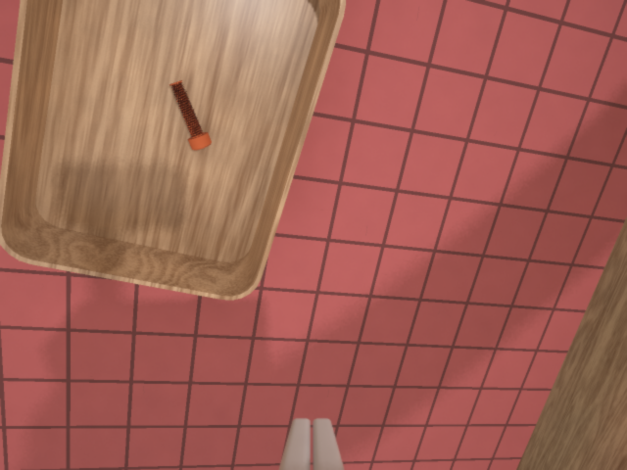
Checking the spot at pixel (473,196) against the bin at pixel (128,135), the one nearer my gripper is the bin.
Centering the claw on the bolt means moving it 3.4 inches to the left and 1.2 inches up.
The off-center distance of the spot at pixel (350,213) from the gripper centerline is 1.3 inches to the right.
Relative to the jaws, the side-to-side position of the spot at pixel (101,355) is 7.2 inches to the left.
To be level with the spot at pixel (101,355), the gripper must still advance 9.0 inches.
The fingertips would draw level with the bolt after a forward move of 9.7 inches.
